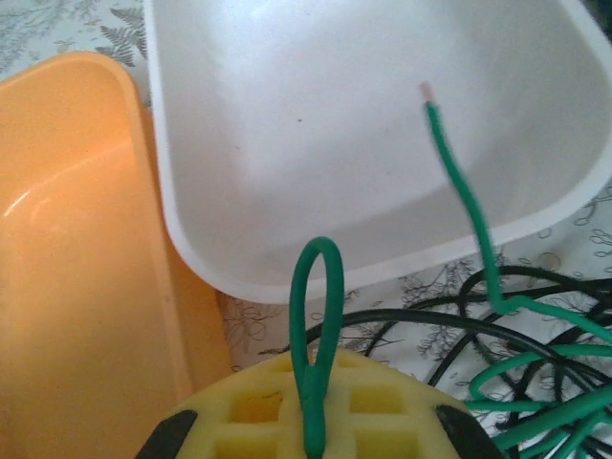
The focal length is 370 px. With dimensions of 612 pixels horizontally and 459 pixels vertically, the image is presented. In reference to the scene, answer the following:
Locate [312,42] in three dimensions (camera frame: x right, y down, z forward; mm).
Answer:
(2, -116, 230)

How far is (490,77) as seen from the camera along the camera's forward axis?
0.190 metres

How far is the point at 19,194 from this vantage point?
0.238m

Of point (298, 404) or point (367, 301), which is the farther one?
point (367, 301)

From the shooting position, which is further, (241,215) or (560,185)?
(241,215)

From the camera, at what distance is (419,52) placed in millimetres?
208

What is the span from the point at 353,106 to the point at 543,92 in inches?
3.62

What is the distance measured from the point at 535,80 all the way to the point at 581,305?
0.322 feet

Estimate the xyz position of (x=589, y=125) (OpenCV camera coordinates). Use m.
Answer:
(0.091, -0.034, 0.120)

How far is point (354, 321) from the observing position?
0.168 m

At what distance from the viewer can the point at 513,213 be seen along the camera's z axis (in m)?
0.170

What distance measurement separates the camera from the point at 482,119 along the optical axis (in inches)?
7.35

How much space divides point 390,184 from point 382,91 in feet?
0.186

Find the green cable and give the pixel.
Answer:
[319, 306]

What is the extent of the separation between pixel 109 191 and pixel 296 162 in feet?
0.398

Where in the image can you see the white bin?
(315, 153)

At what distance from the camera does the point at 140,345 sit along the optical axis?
0.195 m

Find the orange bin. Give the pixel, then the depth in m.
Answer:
[76,239], 0.227 m

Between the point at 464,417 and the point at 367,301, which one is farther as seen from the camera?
the point at 367,301

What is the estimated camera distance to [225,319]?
190 mm
